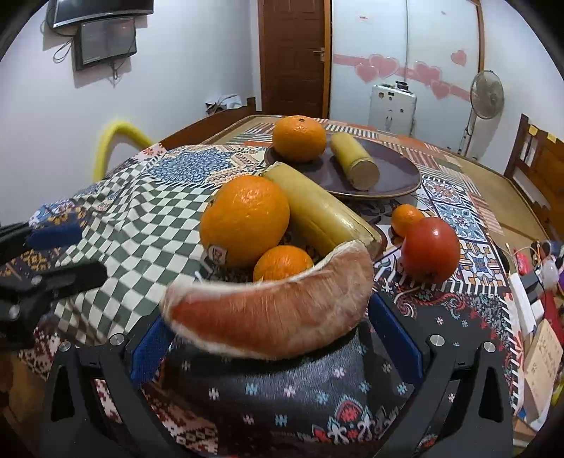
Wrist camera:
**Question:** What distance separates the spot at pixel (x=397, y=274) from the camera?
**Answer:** 14.4 cm.

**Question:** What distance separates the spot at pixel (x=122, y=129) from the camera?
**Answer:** 96.3 cm.

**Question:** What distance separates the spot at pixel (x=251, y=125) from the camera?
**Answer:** 109.4 cm.

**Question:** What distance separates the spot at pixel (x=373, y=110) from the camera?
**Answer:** 139.5 cm.

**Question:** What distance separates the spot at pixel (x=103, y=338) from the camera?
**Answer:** 10.8 cm.

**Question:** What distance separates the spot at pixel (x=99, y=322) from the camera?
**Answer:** 11.4 cm.

